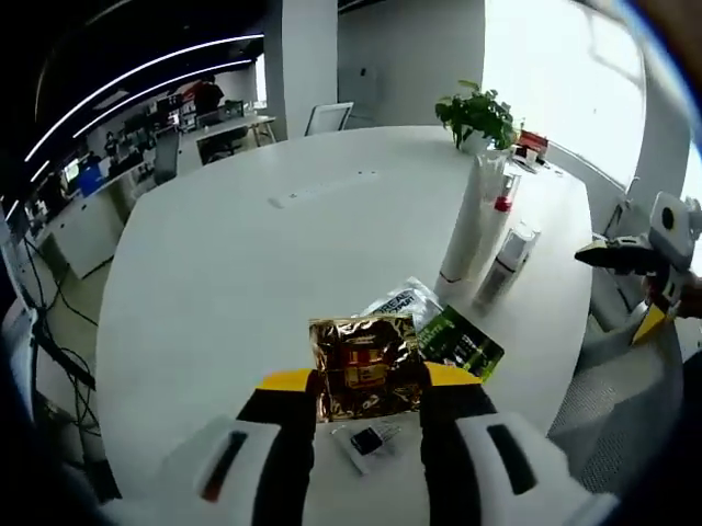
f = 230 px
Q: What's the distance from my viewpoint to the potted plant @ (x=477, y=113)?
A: 0.691 m
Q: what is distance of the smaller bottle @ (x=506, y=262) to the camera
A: 0.207 m
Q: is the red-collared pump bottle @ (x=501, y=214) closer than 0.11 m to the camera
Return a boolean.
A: False
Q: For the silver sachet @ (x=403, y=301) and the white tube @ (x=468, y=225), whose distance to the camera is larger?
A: The silver sachet
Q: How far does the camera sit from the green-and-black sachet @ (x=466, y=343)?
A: 0.230 m
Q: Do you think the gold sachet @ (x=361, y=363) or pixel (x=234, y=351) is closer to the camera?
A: The gold sachet @ (x=361, y=363)
